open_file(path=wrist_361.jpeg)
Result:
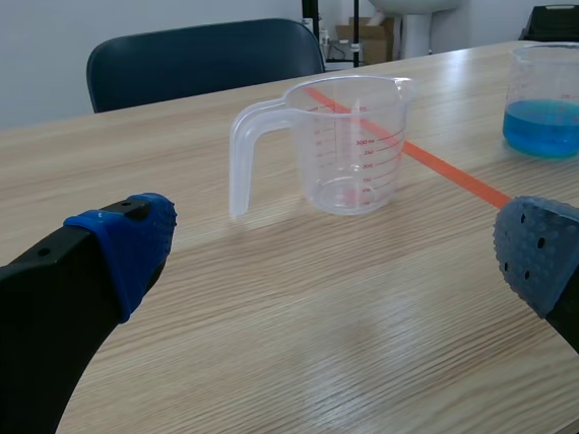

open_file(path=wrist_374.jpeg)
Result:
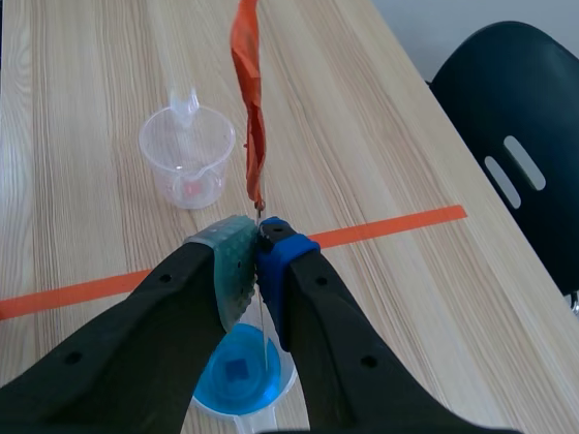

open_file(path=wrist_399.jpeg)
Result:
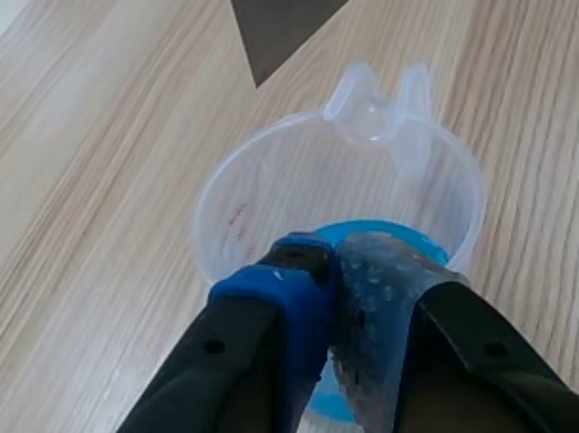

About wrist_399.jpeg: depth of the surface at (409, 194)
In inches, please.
Somewhere near 10.8 inches.

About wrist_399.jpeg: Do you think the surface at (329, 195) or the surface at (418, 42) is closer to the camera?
Closer: the surface at (329, 195)

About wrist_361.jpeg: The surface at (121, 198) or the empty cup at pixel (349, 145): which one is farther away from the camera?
My answer is the surface at (121, 198).

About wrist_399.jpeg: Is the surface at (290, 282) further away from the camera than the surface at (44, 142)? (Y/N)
N

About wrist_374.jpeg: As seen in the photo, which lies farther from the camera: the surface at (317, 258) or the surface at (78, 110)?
That would be the surface at (78, 110).

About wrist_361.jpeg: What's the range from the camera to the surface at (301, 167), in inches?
Somewhere near 11.9 inches.

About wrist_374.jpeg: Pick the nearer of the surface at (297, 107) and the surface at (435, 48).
The nearer one is the surface at (297, 107).

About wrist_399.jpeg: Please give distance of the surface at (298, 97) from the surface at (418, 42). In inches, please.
It comes to 3.0 inches.

